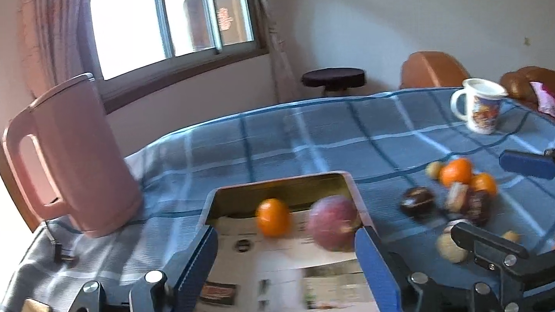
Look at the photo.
Q: what is distance of the dark nut-like fruit at (418, 200) to the camera
Report lengths in centimeters. Reply in plain English.
A: Roughly 21.9 cm.
Q: Edge to edge, how wide is the small orange fruit at (273, 213) (centimeters)? Reply in plain English.
A: roughly 3.4 cm
Q: Distance of the small orange fruit at (273, 213) from the lens (centimeters)? Reply in plain English.
A: I'd say 22.6 cm.
